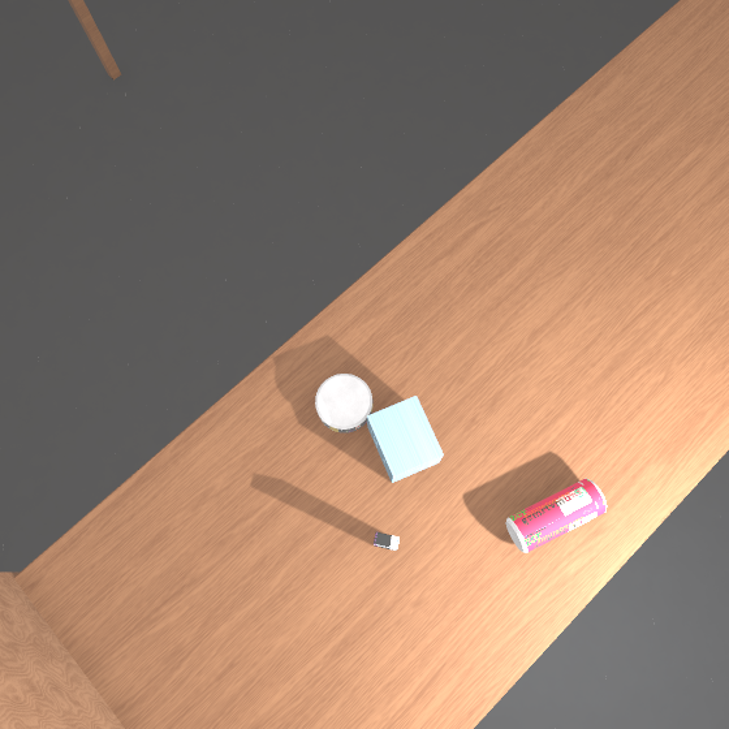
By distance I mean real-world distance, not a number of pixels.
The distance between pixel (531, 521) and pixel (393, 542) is 19.5 centimetres.
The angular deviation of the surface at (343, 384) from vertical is 90 deg.
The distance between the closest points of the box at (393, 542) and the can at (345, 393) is 15.3 centimetres.
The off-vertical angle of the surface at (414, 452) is 90 deg.
